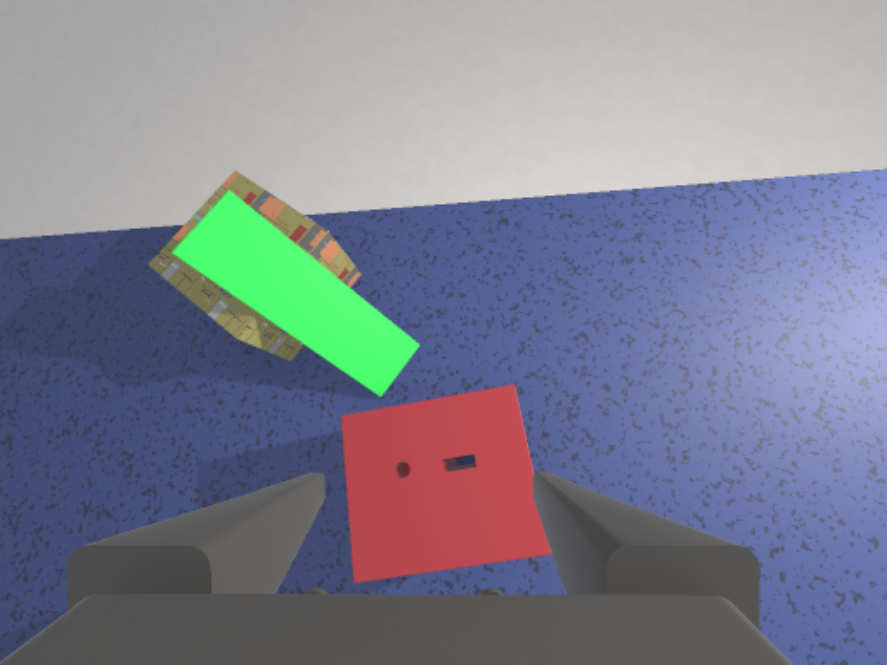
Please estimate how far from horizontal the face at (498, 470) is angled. 0°
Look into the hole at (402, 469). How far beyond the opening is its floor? 13 mm
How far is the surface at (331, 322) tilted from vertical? 49°
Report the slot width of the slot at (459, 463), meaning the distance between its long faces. 7 mm
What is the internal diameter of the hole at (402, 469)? 8 mm
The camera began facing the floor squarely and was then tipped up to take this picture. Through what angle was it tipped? 18°
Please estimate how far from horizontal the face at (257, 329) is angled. 89°
